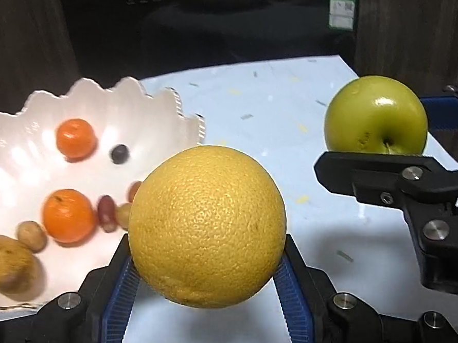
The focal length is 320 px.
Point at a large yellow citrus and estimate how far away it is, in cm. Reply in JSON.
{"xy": [208, 220], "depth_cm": 8.8}
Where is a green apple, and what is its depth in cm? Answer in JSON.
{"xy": [374, 115], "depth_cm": 11.0}
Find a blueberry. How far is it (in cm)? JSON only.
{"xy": [120, 152], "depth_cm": 31.9}
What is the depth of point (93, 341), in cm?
6.6
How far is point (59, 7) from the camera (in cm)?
57.4
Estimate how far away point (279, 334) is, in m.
0.18
